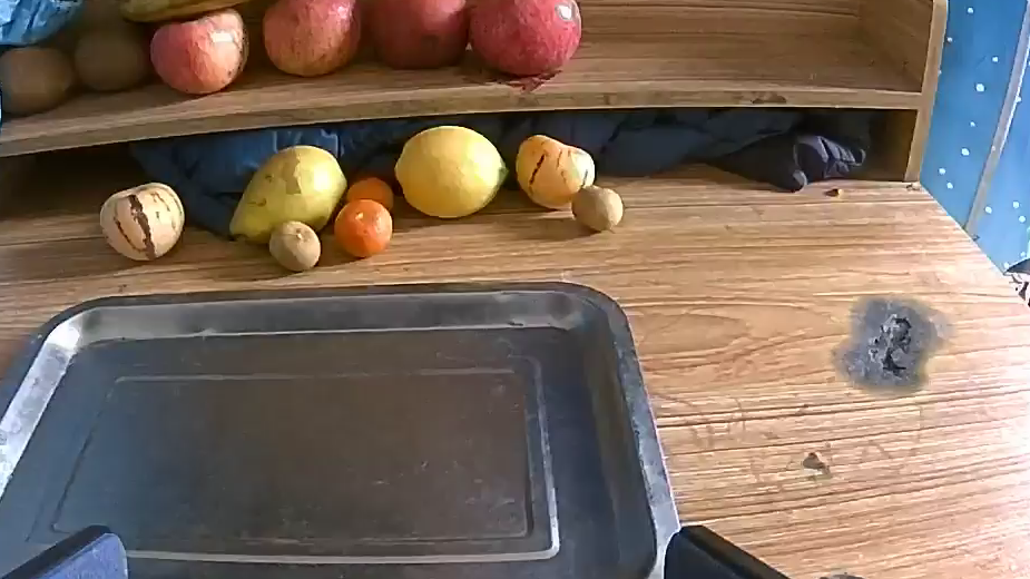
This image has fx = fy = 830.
1. Which object is physically narrower, the bare metal tray at (619, 346) or the apple at (198, 51)?
the apple
2. State whether the apple at (198, 51) lies to the right or left of the firm smooth lemon at (449, 169) as seen in the image.
left
3. The bare metal tray at (619, 346) stays put; if you carried the apple at (198, 51) there, would you move it right or left across the image?
right
